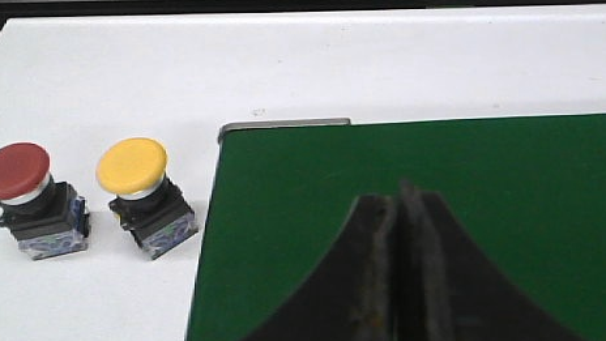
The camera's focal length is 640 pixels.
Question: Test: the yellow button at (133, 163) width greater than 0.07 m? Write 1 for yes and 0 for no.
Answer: 0

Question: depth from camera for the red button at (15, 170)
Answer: 0.359 m

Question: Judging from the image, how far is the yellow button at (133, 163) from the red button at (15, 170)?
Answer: 0.065 m

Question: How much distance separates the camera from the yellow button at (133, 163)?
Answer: 0.361 m

